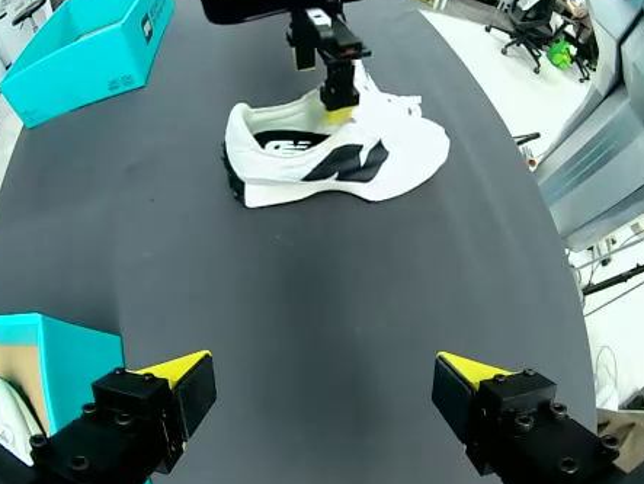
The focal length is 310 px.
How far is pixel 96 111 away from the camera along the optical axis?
403 mm

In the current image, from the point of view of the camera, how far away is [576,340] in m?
0.343

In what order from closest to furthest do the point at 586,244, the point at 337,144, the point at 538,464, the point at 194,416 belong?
the point at 538,464 → the point at 194,416 → the point at 337,144 → the point at 586,244

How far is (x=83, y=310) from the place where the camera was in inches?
11.38

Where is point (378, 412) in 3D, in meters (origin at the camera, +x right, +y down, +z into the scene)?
(0.061, 0.184, 0.293)

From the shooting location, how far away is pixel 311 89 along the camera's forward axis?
0.454m

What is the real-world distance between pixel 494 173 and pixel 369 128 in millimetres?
258

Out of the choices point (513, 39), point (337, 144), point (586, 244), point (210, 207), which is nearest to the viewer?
point (337, 144)

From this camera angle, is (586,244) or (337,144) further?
(586,244)

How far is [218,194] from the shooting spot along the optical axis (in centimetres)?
36.6

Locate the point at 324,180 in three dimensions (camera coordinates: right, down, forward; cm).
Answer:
(0.3, -6.9, 34.5)

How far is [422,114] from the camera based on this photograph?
0.462m

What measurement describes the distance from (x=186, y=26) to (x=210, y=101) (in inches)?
11.85

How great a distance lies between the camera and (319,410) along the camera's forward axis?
28.8cm

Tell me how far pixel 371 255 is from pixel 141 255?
0.911ft

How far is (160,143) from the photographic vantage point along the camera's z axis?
1.270ft

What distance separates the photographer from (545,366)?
325mm

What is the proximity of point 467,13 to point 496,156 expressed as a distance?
10.492 ft

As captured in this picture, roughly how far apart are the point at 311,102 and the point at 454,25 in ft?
9.268

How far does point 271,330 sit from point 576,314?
1.532 feet

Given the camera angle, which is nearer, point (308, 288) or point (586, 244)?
point (308, 288)

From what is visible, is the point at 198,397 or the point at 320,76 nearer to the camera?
the point at 198,397

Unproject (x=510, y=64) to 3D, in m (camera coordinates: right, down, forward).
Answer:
(1.662, -1.568, 1.998)
